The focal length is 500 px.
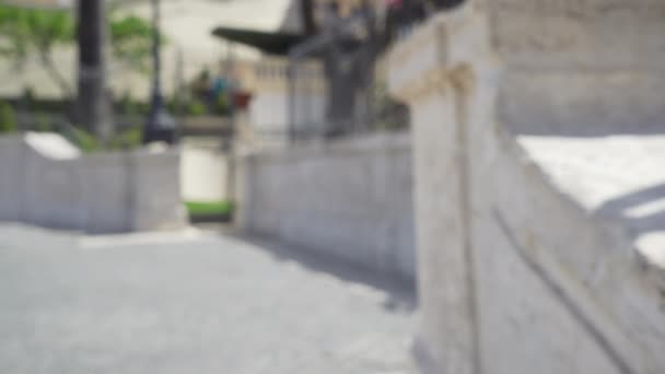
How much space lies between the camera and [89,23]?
42.0 feet

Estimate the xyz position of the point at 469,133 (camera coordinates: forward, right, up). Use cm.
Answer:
(187, 51, 20)

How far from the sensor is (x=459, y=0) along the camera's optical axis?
552 cm

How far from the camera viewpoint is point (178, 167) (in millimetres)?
9742

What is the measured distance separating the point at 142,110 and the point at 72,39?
8431 millimetres

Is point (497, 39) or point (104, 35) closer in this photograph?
point (497, 39)

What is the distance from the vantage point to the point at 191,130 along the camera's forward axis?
679 inches

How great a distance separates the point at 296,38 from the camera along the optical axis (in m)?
11.6

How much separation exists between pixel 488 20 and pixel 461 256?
84cm

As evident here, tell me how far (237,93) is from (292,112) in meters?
3.29

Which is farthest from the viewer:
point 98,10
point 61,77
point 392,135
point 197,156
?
point 61,77

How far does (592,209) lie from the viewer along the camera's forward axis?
1.17 m

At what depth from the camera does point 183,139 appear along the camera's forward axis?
56.4 ft

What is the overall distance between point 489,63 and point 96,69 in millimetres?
13134

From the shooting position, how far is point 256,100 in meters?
12.8

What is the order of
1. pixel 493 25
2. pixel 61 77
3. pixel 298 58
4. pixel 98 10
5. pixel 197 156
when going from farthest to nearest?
1. pixel 61 77
2. pixel 197 156
3. pixel 98 10
4. pixel 298 58
5. pixel 493 25

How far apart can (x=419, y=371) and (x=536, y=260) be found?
3.50 ft

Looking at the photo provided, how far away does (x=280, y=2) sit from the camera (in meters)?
33.0

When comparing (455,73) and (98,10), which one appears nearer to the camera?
(455,73)

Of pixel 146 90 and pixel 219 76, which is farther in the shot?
pixel 146 90

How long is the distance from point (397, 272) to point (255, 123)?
7978mm

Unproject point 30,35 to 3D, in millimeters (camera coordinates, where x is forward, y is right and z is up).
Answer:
(23812, -14402, 7214)

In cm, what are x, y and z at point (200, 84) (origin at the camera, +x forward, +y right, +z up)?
(1670, -440, 342)
